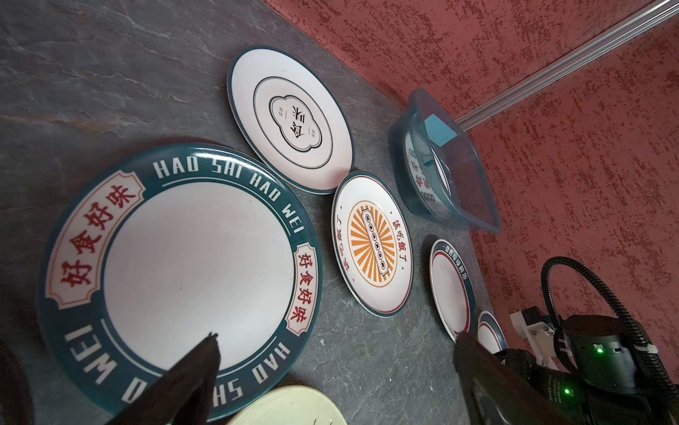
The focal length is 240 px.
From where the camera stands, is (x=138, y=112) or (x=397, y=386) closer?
(x=138, y=112)

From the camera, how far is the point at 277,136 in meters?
0.272

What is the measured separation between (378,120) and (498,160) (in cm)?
45.1

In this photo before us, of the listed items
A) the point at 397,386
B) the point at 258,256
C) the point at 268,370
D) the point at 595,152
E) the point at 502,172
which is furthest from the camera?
the point at 502,172

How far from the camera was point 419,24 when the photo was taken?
449mm

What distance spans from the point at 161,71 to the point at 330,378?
30.4 cm

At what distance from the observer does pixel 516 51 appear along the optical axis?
21.84 inches

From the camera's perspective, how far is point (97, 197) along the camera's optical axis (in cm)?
14.1

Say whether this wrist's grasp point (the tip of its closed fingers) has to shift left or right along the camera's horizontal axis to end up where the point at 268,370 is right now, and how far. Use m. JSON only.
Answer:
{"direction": "left", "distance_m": 0.050}

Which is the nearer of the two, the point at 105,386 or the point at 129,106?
the point at 105,386

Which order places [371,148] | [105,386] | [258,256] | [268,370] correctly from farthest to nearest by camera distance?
[371,148] > [258,256] > [268,370] > [105,386]

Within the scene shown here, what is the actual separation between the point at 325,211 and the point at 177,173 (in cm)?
16.0

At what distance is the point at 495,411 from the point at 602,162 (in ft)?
2.508

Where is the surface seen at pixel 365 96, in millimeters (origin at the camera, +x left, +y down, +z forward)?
(-58, -215, 482)

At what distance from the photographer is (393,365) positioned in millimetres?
296

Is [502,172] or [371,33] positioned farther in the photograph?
[502,172]

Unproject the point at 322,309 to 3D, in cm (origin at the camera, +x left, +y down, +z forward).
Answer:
(1.5, 9.5, 24.9)

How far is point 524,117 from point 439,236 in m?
0.452

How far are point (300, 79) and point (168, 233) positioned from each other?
25.1 centimetres

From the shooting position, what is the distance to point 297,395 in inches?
7.33

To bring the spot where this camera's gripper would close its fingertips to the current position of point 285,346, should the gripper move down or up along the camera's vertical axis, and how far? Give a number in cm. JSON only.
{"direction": "down", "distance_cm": 5.2}

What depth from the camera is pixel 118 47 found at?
0.191 m

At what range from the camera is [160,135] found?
19.2 cm

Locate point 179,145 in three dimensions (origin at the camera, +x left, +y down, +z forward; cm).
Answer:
(12.0, -4.6, 18.2)

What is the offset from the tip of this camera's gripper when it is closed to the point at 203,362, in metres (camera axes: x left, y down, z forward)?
(0.046, -0.001, -0.011)

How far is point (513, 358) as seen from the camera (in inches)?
13.86

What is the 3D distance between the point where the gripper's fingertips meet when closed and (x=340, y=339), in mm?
176
